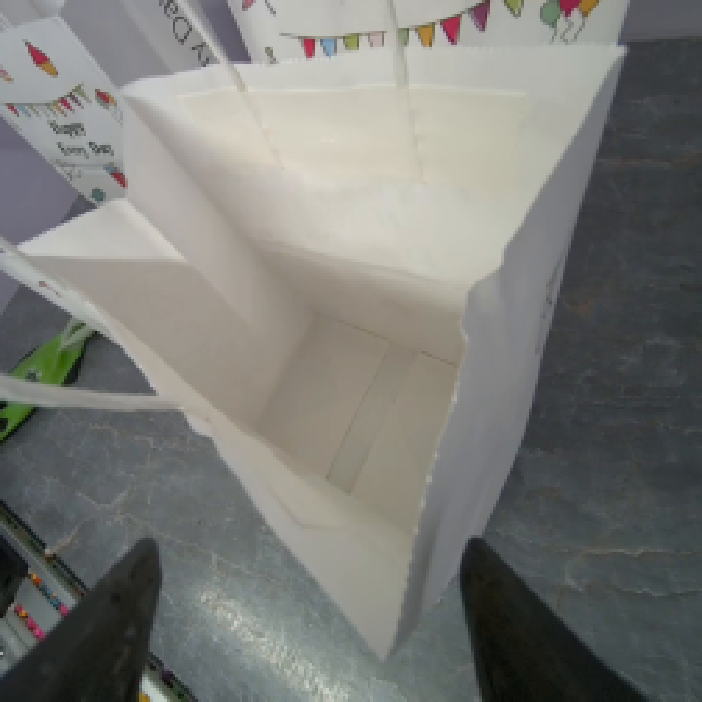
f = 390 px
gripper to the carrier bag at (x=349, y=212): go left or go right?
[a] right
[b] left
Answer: a
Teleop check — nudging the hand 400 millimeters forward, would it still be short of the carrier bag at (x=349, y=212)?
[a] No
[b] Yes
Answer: a
